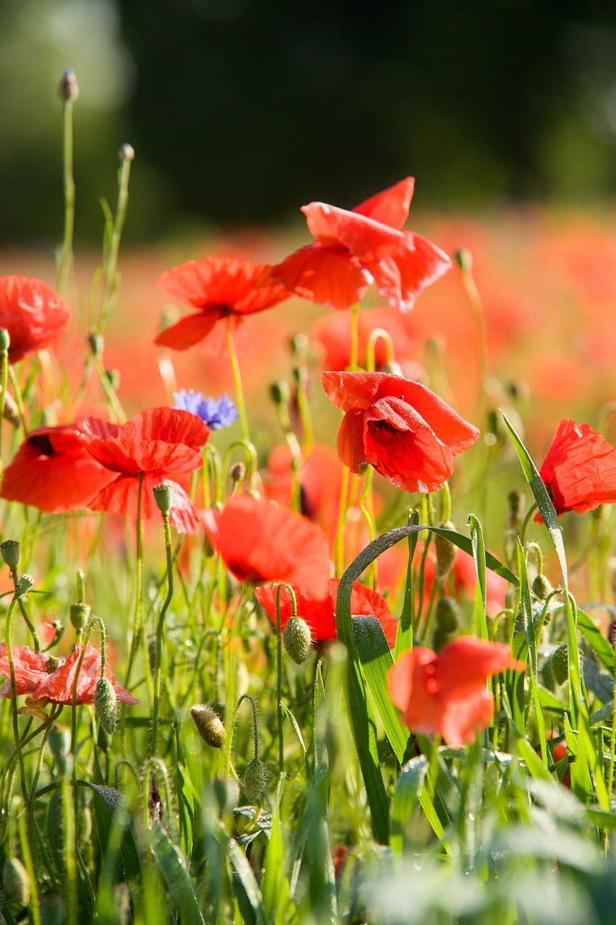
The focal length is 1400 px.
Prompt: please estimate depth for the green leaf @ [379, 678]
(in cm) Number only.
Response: 51.0

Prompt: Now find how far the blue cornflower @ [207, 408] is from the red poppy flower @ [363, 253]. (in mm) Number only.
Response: 119

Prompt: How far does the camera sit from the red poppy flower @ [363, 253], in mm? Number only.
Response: 565

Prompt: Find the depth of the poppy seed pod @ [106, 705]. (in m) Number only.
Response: 0.480

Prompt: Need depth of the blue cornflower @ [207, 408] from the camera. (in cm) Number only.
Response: 64.2

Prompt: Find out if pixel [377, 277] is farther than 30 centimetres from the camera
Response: Yes.

